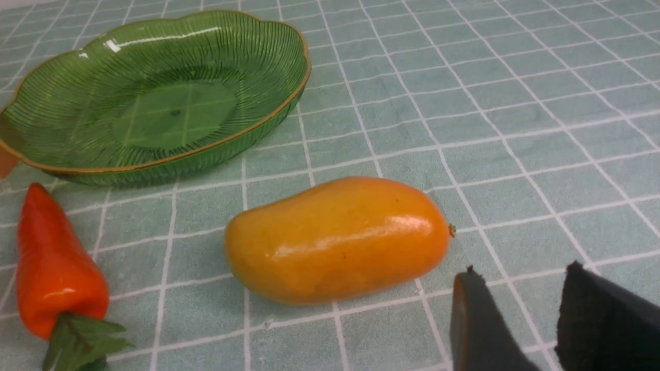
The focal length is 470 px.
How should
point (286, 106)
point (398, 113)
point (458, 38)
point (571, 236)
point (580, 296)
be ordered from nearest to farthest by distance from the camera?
1. point (580, 296)
2. point (571, 236)
3. point (286, 106)
4. point (398, 113)
5. point (458, 38)

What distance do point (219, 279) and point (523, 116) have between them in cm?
25.5

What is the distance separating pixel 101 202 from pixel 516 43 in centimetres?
38.8

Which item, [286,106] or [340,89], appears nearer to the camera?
[286,106]

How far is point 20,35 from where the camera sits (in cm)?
60.4

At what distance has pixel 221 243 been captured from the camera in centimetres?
29.4

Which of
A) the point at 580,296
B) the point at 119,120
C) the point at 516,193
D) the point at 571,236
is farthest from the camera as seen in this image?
the point at 119,120

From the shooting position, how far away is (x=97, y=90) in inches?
17.27

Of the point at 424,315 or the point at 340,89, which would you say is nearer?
the point at 424,315

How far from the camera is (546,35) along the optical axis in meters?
0.457

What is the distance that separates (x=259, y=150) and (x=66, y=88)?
0.199 m

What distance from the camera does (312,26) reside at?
52.9 cm

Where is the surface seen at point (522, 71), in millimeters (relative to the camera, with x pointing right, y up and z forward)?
(160, 108, 413)

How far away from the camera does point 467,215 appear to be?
0.956 feet

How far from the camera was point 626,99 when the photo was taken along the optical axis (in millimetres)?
365

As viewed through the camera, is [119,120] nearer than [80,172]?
No

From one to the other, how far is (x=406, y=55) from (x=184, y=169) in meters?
0.247

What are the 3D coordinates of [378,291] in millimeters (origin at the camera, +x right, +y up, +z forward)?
(20, -51, 245)

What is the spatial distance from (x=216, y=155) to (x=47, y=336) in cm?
14.9

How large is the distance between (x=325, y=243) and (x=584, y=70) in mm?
308

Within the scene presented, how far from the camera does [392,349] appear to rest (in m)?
0.230

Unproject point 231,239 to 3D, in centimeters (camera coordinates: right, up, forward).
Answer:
(-5.6, -2.4, 24.0)

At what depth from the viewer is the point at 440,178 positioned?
1.049 feet
